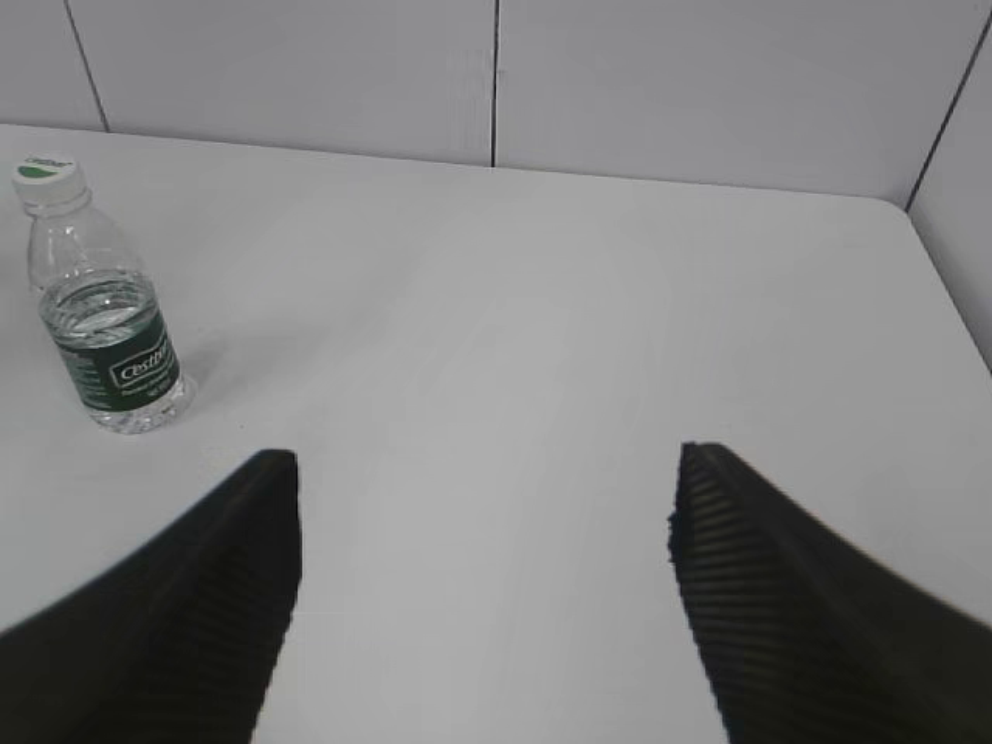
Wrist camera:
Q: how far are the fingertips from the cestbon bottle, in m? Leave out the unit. 0.373
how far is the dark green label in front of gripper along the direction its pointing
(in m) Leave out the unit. 0.304
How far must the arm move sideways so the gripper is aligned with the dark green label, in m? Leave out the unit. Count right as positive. -0.206
